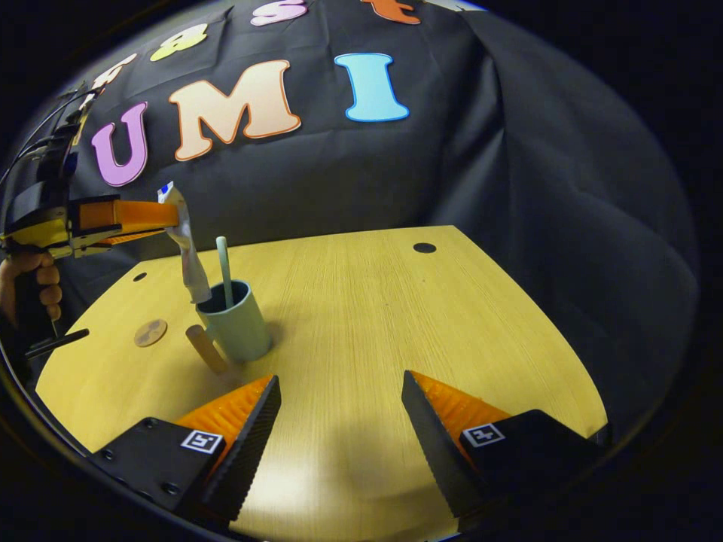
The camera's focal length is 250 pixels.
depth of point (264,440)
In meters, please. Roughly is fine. approximately 0.09 m
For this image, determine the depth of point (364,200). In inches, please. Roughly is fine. approximately 25 in
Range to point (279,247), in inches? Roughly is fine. approximately 25 in
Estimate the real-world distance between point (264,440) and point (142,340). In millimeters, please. approximately 417 mm
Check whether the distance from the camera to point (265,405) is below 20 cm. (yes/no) yes
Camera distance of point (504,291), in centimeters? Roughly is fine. approximately 39 cm
